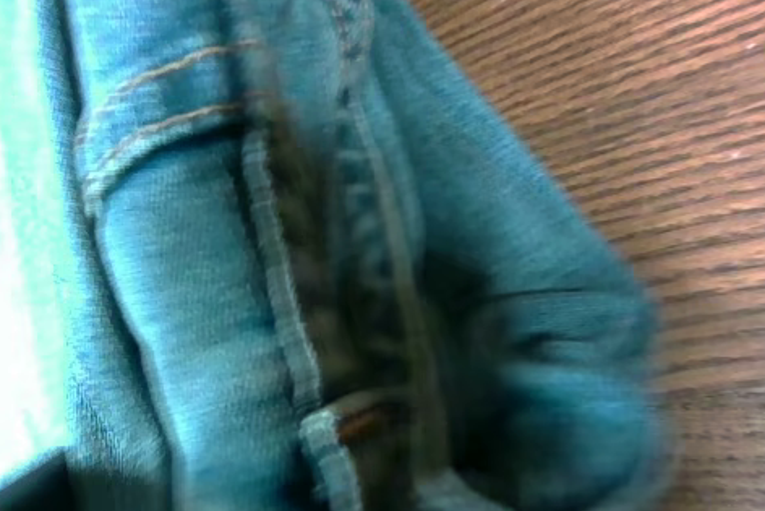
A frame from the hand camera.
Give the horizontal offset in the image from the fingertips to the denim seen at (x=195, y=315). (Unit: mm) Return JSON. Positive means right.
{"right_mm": -19}
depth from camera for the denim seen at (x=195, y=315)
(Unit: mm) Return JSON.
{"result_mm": 81}
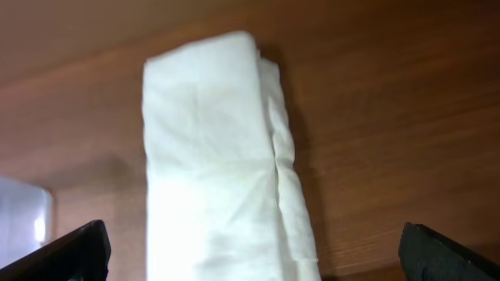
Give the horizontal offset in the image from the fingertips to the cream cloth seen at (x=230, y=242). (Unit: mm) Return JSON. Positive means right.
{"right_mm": -32}
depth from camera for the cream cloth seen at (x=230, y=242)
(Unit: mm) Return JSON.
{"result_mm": 299}
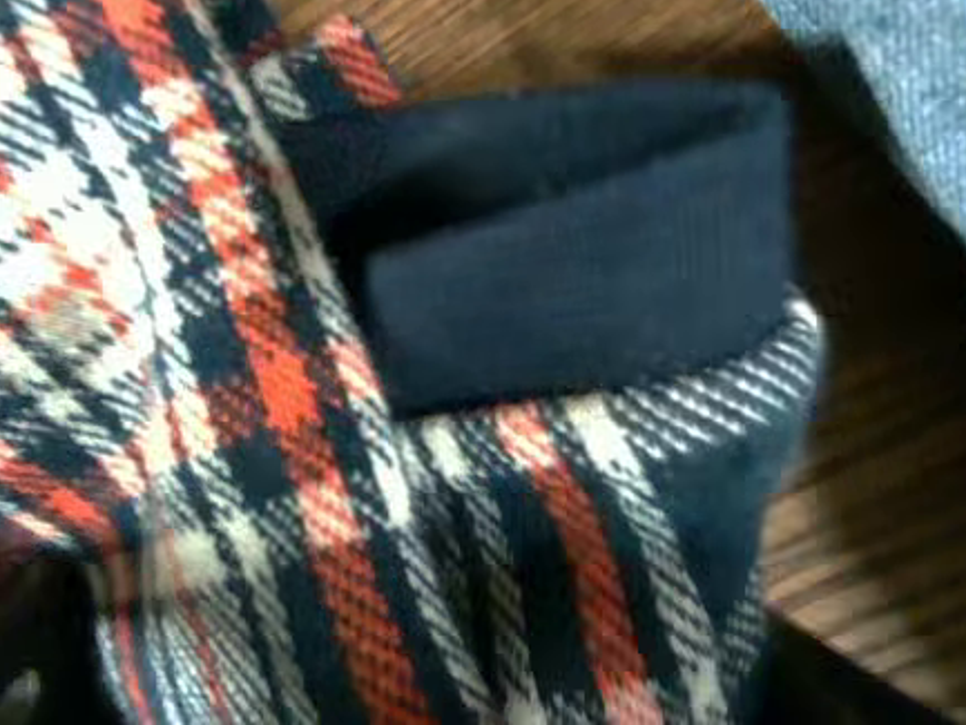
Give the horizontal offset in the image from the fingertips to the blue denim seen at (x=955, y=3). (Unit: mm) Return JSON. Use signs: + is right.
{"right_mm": 37}
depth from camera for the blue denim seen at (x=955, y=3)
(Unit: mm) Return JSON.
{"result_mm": 46}
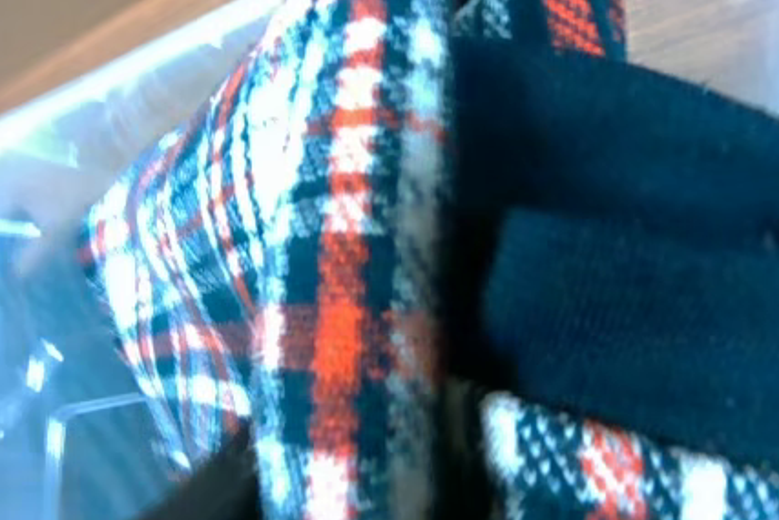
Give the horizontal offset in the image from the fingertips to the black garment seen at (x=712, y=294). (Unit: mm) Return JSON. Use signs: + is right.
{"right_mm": 29}
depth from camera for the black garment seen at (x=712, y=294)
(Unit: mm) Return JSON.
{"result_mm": 58}
